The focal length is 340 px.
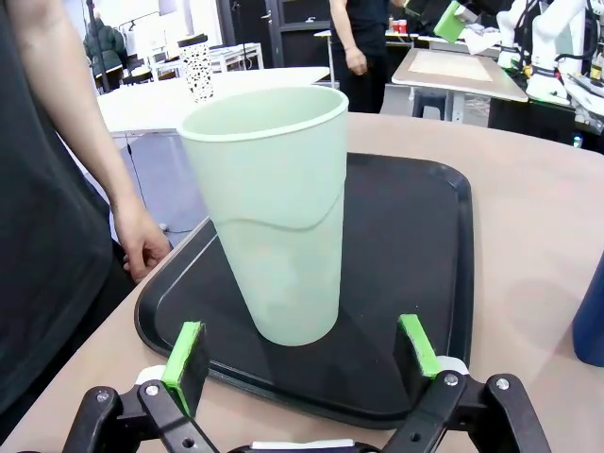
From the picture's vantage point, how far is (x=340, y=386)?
207 mm

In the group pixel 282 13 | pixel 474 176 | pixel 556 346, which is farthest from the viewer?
pixel 282 13

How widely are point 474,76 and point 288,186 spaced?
1.706 metres

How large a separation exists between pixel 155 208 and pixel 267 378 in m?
2.212

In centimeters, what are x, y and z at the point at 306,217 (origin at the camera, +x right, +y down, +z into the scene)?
(0.3, -0.8, 16.8)

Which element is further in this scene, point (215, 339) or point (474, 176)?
point (474, 176)

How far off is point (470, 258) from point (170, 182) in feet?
8.226

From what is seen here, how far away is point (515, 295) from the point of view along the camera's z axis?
0.249 m

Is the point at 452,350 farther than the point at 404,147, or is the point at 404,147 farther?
the point at 404,147

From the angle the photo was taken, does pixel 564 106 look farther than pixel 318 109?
Yes

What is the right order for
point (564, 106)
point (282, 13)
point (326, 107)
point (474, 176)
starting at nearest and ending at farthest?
point (326, 107)
point (474, 176)
point (564, 106)
point (282, 13)

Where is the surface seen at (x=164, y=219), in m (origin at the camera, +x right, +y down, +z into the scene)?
(-0.871, -0.090, 2.072)

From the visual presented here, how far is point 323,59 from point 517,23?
3.051 m

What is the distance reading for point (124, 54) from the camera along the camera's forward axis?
3.721m

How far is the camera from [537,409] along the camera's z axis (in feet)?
0.550

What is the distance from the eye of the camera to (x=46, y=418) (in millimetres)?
189

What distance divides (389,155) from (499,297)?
25.1cm

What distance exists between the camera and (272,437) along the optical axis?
0.186m

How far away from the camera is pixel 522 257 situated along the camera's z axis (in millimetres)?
283

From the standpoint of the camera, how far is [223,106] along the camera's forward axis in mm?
183

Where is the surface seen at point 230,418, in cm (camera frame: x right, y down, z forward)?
(-4.6, 12.1, 19.9)

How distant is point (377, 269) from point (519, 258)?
14.6 cm

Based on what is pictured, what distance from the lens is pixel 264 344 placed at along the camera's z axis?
24.1 cm
